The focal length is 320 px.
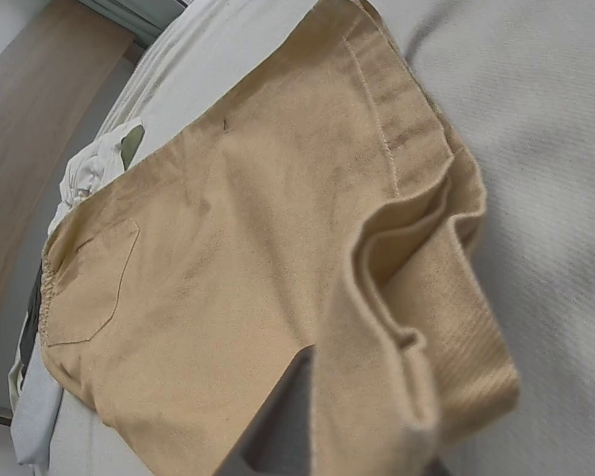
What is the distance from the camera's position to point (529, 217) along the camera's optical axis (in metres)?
0.081

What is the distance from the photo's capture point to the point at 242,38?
331 mm

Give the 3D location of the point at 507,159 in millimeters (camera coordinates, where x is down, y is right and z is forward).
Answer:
(-24, 69, 90)

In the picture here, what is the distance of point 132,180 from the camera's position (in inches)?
11.80

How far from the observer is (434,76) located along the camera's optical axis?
0.121 m

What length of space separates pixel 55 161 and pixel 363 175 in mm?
1165

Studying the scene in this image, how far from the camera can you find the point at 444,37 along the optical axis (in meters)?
0.125

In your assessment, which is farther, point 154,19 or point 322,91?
point 154,19

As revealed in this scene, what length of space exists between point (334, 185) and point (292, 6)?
25.1 cm

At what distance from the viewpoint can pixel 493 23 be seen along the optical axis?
0.106 meters

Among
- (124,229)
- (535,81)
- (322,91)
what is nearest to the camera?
(535,81)

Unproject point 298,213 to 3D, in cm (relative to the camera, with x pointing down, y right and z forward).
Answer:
(-1.1, 0.0, 14.2)

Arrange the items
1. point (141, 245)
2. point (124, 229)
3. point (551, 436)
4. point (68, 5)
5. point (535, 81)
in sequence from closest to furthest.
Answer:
point (551, 436) < point (535, 81) < point (141, 245) < point (124, 229) < point (68, 5)

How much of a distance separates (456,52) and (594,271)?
0.108 meters

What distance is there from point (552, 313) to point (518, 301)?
1.0 cm

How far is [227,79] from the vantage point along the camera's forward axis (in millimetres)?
307

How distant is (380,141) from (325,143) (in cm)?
3.3

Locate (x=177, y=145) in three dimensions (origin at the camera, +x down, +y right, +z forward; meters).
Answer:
(-0.076, -0.104, 0.261)

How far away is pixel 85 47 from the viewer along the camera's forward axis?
1002 millimetres

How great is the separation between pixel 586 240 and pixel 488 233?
0.097ft

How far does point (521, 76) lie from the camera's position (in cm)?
9.3

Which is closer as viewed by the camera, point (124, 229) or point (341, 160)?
point (341, 160)

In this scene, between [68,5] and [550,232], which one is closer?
[550,232]
